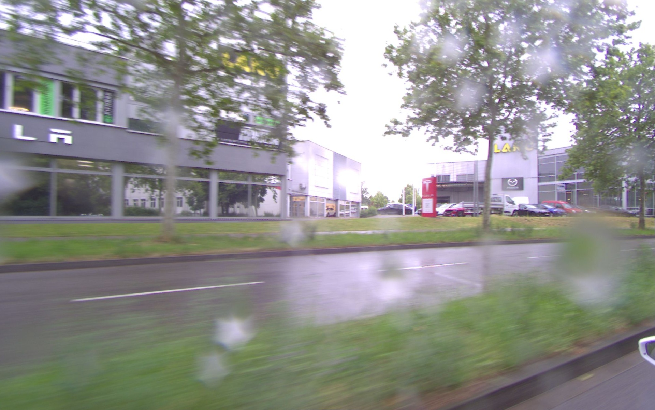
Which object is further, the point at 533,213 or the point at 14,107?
the point at 533,213

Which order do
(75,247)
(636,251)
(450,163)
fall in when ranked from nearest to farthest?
1. (636,251)
2. (75,247)
3. (450,163)

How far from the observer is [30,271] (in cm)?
721

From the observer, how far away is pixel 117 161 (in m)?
17.8

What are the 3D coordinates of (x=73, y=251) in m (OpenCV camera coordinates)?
(-6.29, 1.04, 8.23)

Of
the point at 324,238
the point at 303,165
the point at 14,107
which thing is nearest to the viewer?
the point at 324,238

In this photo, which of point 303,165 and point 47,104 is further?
point 303,165

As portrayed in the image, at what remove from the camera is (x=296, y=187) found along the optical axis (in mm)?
48317

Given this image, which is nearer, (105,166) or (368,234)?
(368,234)

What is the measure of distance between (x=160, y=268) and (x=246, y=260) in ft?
7.04

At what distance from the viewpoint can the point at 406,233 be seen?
1489 cm

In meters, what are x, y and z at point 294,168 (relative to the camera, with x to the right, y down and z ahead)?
(-5.12, -5.38, 48.46)

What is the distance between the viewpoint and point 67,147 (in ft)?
53.8

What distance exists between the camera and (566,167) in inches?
973

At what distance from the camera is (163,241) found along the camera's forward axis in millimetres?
10158

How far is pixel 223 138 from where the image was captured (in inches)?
833

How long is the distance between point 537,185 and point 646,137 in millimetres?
34116

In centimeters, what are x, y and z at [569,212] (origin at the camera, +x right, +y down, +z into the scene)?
(2553, 46, 3572)

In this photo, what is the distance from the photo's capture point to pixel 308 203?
158ft

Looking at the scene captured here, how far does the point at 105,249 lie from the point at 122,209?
10721mm

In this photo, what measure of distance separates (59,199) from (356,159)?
53.9m

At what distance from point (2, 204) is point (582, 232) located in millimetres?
28832

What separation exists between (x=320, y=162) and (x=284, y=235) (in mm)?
40703
